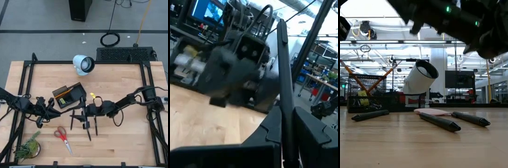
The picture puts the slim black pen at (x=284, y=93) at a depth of 10 centimeters.
